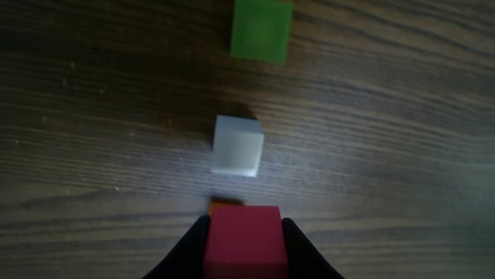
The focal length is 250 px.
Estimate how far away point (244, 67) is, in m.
0.145
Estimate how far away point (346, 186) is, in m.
0.176
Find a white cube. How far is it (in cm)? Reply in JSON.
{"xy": [237, 145], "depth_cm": 13.5}
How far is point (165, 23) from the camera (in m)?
0.134
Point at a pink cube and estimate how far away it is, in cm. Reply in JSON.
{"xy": [244, 247], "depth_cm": 7.9}
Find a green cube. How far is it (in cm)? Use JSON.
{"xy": [263, 29], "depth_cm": 11.5}
